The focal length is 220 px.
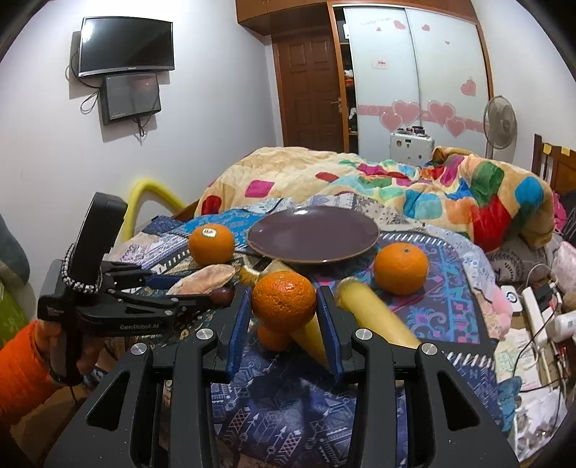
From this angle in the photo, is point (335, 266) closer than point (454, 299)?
No

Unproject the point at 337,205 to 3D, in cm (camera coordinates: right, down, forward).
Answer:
(13.4, -8.1, 51.8)

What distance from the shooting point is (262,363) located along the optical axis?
15.8 cm

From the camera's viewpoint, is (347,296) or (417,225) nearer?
(347,296)

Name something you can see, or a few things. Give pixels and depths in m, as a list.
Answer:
- yellow pipe (150, 185): 1.173 m

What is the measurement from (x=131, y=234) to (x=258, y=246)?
1.164 meters

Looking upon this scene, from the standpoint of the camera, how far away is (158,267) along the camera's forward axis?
0.305 meters

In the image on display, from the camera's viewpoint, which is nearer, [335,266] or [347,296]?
[347,296]

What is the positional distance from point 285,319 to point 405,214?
1.761 feet

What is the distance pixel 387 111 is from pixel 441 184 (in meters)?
1.319

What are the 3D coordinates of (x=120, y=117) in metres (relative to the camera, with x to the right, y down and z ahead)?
(-0.878, -0.659, 0.839)

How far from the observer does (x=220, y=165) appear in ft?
5.989

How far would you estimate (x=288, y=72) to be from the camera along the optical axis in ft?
7.274

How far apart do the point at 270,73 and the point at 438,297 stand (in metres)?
3.048

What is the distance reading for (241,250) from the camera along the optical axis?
32.8 centimetres

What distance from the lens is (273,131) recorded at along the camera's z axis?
8.692 ft

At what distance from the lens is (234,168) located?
0.849m

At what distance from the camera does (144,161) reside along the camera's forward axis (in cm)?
113.2
